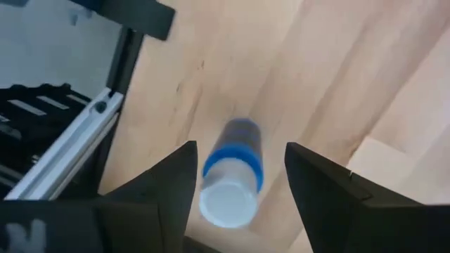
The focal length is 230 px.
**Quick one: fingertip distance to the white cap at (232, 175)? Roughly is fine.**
2 centimeters, roughly.

